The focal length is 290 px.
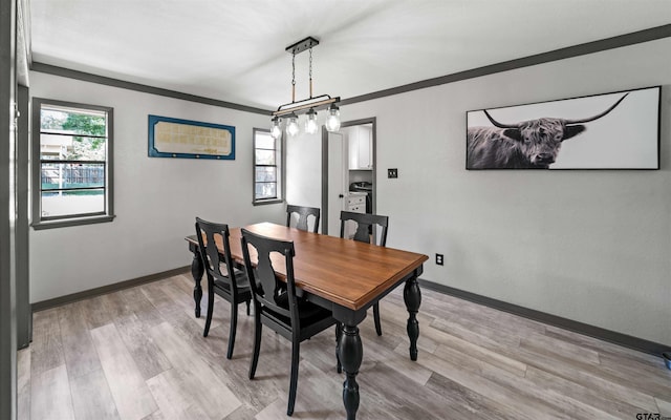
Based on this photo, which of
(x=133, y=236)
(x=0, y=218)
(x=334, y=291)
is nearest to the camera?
(x=0, y=218)

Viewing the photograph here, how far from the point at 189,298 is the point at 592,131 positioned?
13.4ft

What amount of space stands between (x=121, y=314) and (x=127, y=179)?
1516 mm

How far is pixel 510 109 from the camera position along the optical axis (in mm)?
2736

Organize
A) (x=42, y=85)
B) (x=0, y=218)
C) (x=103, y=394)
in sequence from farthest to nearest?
(x=42, y=85) → (x=103, y=394) → (x=0, y=218)

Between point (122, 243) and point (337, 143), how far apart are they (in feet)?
10.3

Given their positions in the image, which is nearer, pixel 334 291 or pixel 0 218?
pixel 0 218

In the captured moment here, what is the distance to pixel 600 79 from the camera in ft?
7.67

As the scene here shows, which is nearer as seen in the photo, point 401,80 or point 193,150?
point 401,80

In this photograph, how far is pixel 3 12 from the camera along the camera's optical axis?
33.9 inches

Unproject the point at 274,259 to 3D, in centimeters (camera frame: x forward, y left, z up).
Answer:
(200, 43, -35)

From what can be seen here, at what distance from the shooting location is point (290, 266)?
1.55m

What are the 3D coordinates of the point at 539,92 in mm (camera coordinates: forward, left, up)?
(2613, -1844, 1057)

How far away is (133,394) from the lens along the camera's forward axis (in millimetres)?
1785

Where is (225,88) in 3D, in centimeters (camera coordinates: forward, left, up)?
(363, 138, 152)

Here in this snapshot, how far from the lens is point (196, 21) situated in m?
2.06

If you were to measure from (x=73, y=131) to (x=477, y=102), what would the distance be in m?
4.22

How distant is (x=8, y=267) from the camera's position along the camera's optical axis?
87 cm

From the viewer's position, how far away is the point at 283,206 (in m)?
5.15

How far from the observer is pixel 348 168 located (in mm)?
5145

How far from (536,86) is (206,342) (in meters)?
3.62

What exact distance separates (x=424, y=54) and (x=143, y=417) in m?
3.33

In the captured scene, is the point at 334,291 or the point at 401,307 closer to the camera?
the point at 334,291
